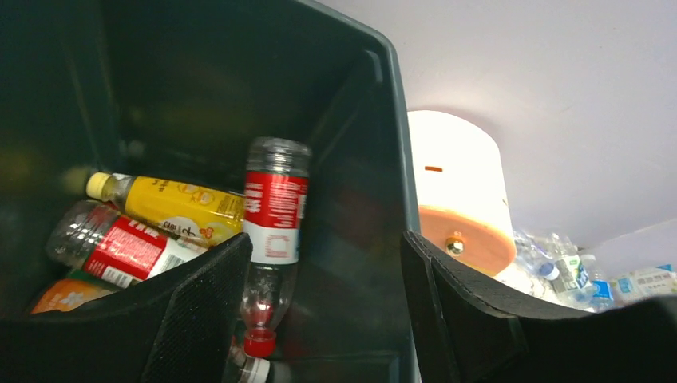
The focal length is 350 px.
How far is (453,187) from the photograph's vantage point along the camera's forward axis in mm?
407

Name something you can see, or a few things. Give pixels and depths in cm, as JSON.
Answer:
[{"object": "red label", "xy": [275, 207], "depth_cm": 34.1}, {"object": "yellow bottle", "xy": [180, 206], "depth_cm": 38.2}]

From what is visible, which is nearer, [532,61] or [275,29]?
[275,29]

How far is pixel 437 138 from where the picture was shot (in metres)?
0.45

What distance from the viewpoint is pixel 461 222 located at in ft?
1.29

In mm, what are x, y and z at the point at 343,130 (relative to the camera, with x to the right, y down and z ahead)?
(2, -66, 349)

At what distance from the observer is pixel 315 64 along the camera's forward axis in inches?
13.19

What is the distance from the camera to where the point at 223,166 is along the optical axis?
0.48 m

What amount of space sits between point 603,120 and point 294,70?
45.3 cm

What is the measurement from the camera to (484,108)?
1.585 ft

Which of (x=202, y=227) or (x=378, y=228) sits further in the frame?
(x=202, y=227)

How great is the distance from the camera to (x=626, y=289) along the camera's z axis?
0.78 m

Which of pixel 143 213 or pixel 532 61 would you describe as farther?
pixel 532 61

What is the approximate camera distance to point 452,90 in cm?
45.5

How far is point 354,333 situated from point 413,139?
283mm

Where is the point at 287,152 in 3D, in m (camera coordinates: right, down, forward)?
(-0.055, -0.044, 0.350)

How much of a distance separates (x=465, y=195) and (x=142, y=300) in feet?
1.25

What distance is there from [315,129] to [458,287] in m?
0.33
